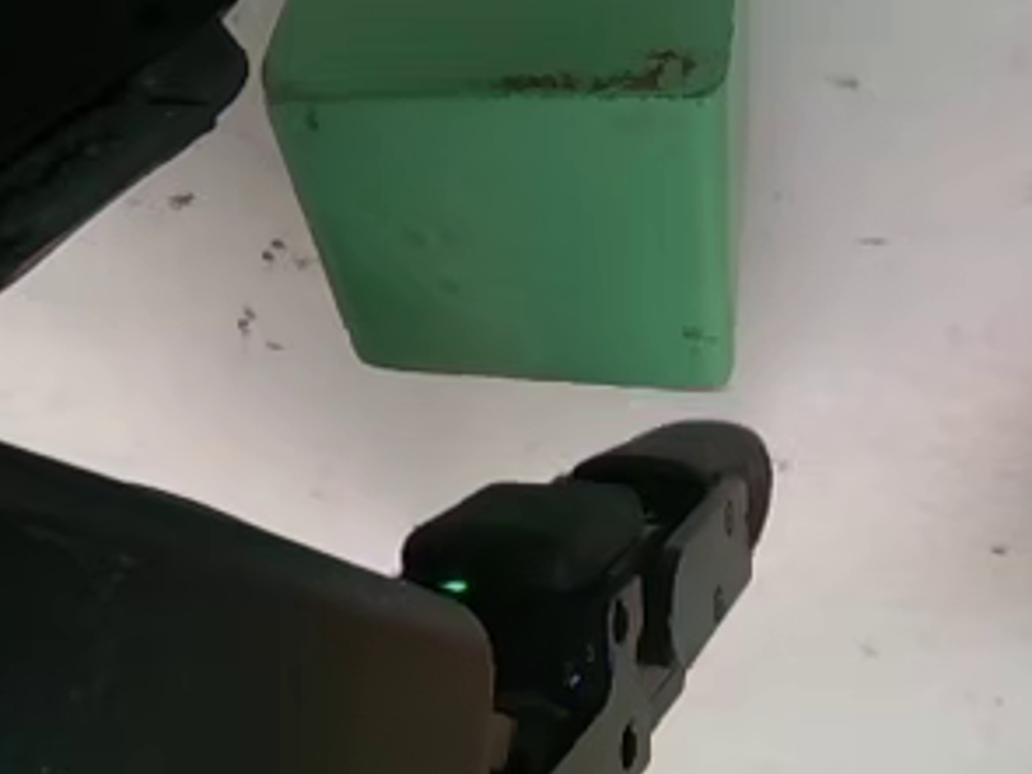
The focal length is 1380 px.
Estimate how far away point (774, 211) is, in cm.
21.3
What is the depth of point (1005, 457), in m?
0.245
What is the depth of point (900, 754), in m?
0.345
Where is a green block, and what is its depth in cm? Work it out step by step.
Position in the image: (502, 78)
Edge pixels: (267, 92), (739, 100)
Size in the image = √((739 − 267)² + (100 − 92)²) = 472 px
Physical size ≈ 4.8 cm
Distance from the camera = focal length × physical size / size in the image = 1380 × 4.8 / 472 = 14.0 cm
